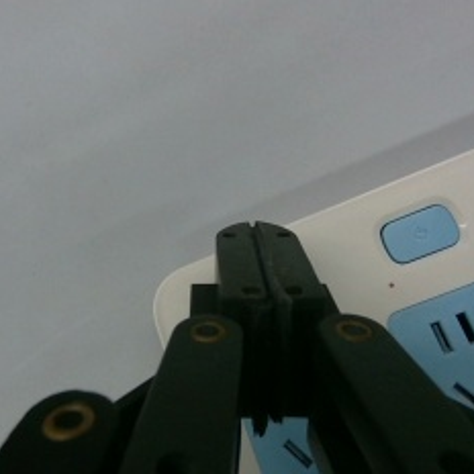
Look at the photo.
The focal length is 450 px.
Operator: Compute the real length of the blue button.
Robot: 1.9 cm
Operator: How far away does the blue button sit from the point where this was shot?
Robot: 11.3 cm
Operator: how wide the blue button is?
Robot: 1.1 cm
